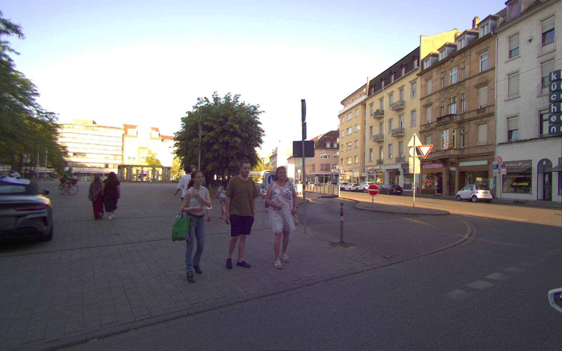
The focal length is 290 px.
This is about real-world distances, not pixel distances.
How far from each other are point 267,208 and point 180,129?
72.9ft

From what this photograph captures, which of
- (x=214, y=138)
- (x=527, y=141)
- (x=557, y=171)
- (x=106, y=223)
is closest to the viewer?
(x=106, y=223)

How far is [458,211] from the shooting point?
14348 millimetres

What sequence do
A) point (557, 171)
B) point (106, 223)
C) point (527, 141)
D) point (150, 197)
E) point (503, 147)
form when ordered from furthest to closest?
point (503, 147) → point (527, 141) → point (557, 171) → point (150, 197) → point (106, 223)

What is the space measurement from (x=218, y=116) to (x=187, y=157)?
5.97 m

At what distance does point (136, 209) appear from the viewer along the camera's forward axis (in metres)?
11.8

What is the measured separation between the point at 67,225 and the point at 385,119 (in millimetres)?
47333

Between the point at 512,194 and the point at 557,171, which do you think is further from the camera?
the point at 512,194

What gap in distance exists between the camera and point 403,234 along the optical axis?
824cm

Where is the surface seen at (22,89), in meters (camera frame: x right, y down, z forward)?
(-27.38, -8.92, 30.32)

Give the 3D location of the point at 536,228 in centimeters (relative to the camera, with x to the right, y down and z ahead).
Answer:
(836, 161, 950)

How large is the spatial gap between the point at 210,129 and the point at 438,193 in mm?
27329

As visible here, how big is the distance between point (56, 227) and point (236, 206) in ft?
20.1

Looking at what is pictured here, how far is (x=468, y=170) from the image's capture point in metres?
33.3

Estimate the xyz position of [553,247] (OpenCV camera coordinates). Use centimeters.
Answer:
(627, 156, 670)

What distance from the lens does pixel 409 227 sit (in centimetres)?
967

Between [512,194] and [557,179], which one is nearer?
[557,179]

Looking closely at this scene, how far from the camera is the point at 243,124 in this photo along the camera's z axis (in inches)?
772

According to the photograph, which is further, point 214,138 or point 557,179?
point 557,179

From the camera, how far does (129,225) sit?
335 inches

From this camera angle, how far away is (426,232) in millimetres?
8654

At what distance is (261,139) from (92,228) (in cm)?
1485

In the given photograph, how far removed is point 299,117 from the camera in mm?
7779
